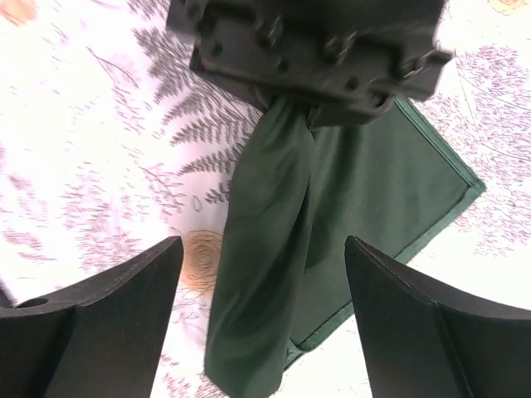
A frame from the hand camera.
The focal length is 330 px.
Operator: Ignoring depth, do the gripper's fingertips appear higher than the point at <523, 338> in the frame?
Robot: Yes.
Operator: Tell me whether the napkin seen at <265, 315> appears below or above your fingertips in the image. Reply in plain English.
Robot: The napkin seen at <265, 315> appears below the fingertips in the image.
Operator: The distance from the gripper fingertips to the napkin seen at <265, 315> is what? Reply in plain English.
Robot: Distance is 5.7 cm.
